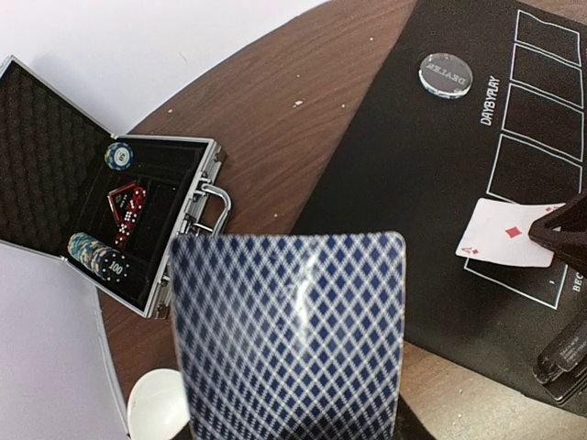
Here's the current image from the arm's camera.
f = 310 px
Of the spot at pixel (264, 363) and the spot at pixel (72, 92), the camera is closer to the spot at pixel (264, 363).
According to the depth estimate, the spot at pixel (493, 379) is 19.0 centimeters from the camera.
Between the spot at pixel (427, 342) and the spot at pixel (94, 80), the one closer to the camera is the spot at pixel (427, 342).
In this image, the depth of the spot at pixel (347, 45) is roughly 35.2 centimeters.
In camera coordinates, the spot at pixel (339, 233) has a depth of 26.4 centimeters.
